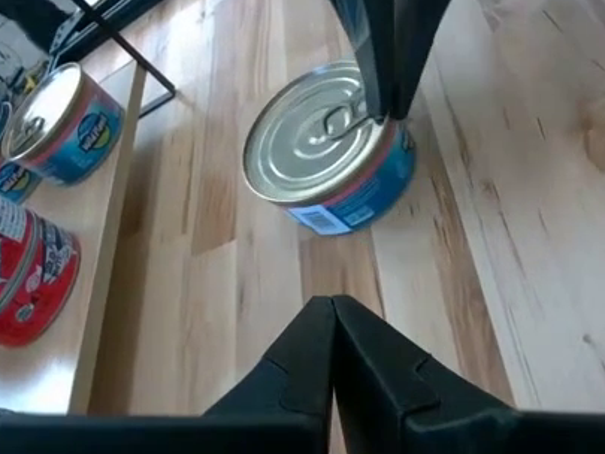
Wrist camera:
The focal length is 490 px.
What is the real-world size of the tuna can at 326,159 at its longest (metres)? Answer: 0.088
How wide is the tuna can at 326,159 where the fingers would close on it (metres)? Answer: 0.063
